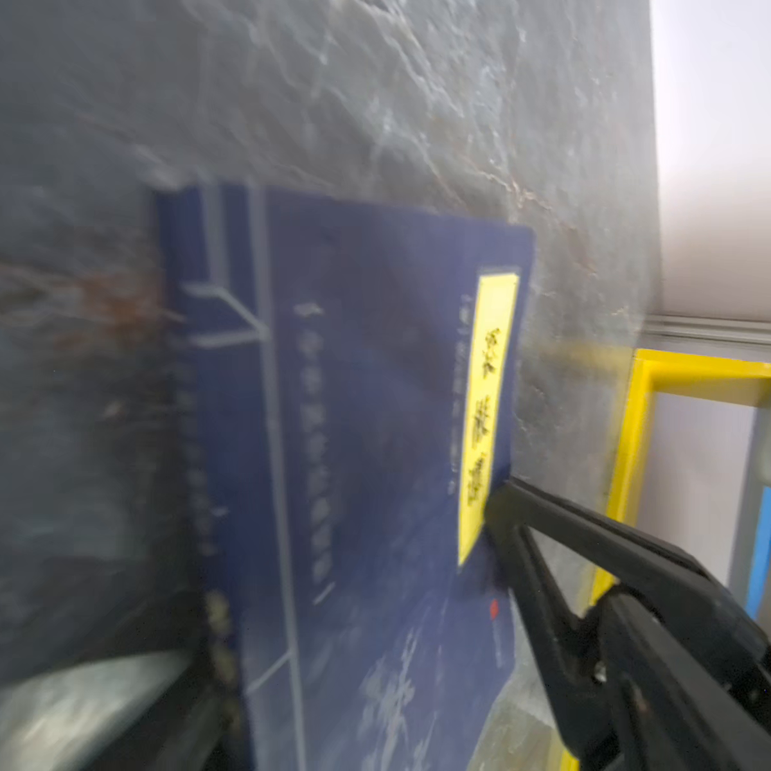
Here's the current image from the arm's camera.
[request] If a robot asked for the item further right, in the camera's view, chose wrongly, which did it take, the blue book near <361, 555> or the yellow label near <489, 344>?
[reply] the blue book
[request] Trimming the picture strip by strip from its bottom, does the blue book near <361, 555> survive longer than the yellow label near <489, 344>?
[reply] no
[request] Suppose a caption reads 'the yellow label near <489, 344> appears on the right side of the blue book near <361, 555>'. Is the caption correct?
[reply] yes
